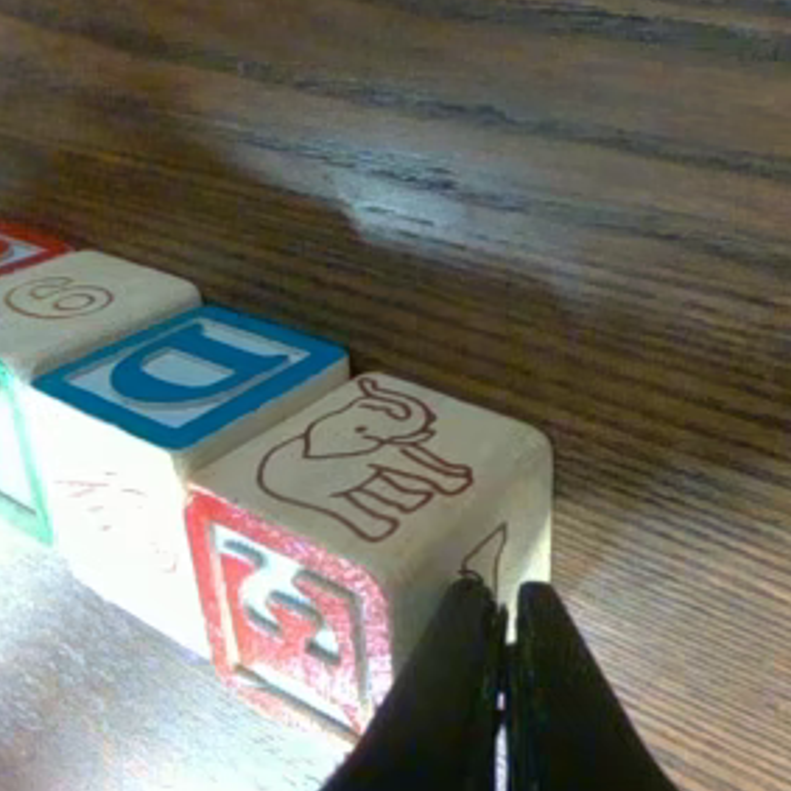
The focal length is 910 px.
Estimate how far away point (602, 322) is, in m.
0.10
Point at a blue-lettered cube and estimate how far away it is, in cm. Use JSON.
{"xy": [160, 403], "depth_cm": 10.6}
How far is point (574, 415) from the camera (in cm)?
10.3
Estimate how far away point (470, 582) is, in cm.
8.9
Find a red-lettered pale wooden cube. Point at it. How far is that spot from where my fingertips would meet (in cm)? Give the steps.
Where the fingertips would meet: pixel (495, 626), depth ≈ 9.5 cm
Red-lettered pale wooden cube: pixel (378, 501), depth ≈ 9.3 cm
Forward = object depth − fingertip depth = 9.3 − 9.5 = -0.2 cm
Right of the fingertips ≈ -1.2 cm
Down from the fingertips ≈ -1.4 cm
Total distance = √(forward² + right² + down²) = √((-0.2)² + (-1.2)² + (-1.4)²) = 1.9 cm
